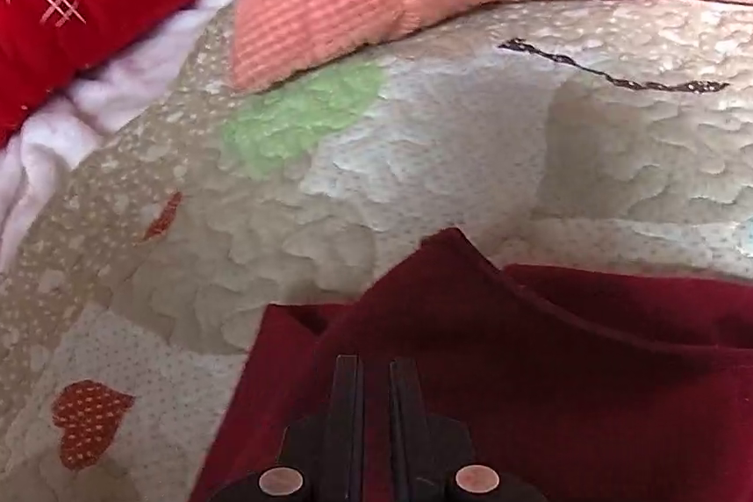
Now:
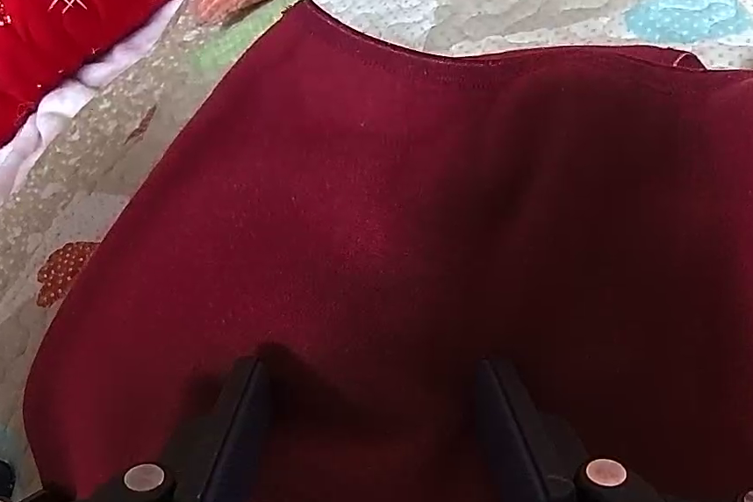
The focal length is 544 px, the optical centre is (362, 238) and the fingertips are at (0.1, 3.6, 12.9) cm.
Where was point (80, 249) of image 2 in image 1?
[105, 398]
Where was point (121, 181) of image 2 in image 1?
[148, 305]
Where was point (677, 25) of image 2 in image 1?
out of view
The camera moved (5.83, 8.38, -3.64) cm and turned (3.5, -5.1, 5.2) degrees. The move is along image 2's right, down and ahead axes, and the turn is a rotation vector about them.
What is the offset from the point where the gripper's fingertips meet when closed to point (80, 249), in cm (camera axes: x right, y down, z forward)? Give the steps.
Same point in image 1: (105, 398)
Lens distortion: too large to triangulate
Estimated depth ≈ 24.7 cm
Right of the camera ≈ -14.2 cm
Down from the camera ≈ 0.6 cm
From the fingertips = (right, down, depth) - fingertips = (-14.2, 0.6, 24.7) - (0.1, 3.6, 12.9) = (-14.3, -3.0, 11.8) cm
Between the fingers? no
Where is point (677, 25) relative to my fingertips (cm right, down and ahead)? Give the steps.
Same point in image 1: out of view, so can't triangulate
Estimated depth ≈ 18.2 cm
Right of the camera ≈ 12.8 cm
Down from the camera ≈ -8.7 cm
From the fingertips = (right, down, depth) - fingertips = (12.8, -8.7, 18.2) - (0.1, 3.6, 12.9) = (12.7, -12.3, 5.3) cm
Between the fingers? no
